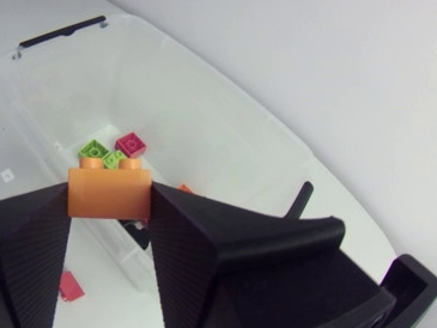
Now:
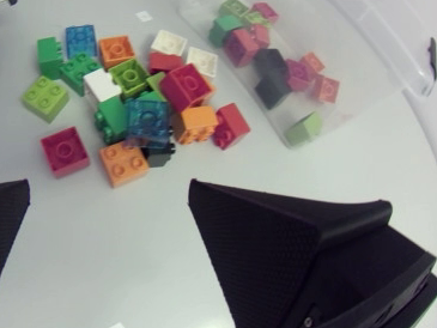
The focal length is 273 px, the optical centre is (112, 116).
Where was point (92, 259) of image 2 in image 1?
out of view
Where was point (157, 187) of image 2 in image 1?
out of view
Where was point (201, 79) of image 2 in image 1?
hidden
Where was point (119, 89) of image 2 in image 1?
out of view
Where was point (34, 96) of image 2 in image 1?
out of view
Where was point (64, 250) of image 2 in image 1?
out of view
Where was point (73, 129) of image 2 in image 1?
out of view
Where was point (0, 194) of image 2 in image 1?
on the gripper
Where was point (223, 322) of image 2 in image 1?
out of view
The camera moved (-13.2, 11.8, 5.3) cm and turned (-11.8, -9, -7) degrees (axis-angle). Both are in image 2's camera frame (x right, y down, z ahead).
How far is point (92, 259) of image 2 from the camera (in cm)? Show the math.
In image 1: out of view, so can't triangulate
Estimated depth ≈ 19.6 cm
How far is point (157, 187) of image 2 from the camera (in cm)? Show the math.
In image 1: out of view, so can't triangulate
Estimated depth ≈ 22.7 cm
